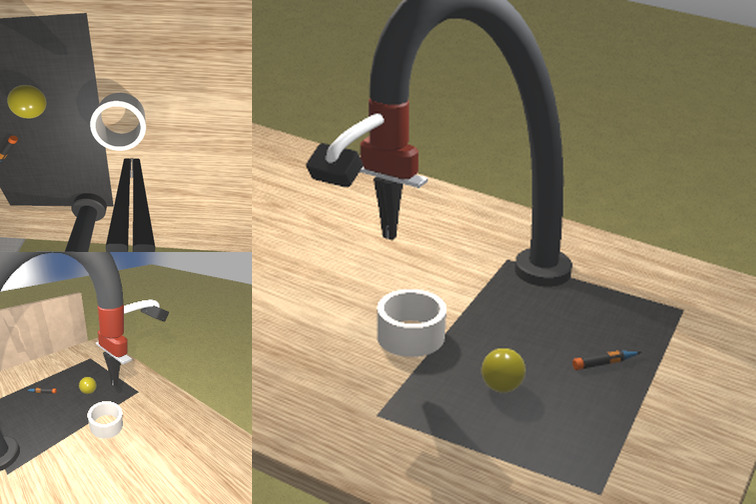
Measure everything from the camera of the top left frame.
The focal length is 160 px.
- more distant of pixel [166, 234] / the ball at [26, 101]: Pixel [166, 234]
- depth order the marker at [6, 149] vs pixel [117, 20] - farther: The marker at [6, 149]
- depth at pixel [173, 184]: 0.391 metres
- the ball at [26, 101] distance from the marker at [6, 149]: 0.161 metres
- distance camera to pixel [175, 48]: 0.261 metres
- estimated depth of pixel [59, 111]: 0.325 metres
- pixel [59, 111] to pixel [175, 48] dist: 0.236 metres
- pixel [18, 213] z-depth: 0.482 metres
